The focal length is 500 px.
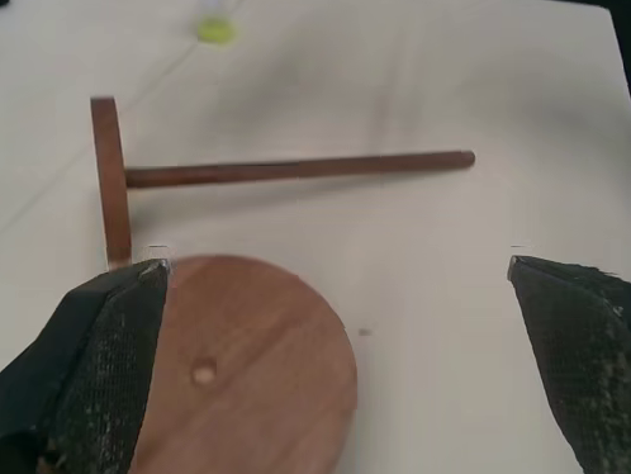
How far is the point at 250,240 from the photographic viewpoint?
0.974 feet

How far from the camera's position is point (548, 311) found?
0.090m

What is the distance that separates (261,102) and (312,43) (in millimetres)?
113

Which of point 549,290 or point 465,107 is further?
point 465,107

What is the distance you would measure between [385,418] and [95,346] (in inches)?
7.21

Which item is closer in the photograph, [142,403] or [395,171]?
[142,403]

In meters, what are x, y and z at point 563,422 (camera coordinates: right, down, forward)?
(0.042, 0.031, 0.085)

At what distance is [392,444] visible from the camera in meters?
0.219

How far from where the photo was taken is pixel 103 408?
6.8 centimetres

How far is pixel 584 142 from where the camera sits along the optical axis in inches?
14.94

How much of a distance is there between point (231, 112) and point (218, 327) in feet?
0.693

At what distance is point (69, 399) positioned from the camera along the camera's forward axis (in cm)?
6.0

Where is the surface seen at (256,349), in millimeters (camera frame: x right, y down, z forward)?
(-28, 53, 235)

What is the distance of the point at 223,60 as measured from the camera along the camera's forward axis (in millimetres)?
454

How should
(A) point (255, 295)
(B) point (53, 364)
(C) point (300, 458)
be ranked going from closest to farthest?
(B) point (53, 364) < (C) point (300, 458) < (A) point (255, 295)

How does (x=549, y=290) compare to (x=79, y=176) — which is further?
(x=79, y=176)

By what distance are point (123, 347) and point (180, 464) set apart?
14.5 cm

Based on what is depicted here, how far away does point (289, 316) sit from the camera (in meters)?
0.248

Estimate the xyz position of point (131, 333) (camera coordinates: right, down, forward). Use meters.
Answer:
(-0.030, 0.016, 0.080)

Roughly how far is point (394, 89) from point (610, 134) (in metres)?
0.171

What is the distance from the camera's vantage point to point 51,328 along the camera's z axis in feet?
0.225

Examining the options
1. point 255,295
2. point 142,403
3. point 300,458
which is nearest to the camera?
point 142,403

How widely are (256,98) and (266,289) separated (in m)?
0.210
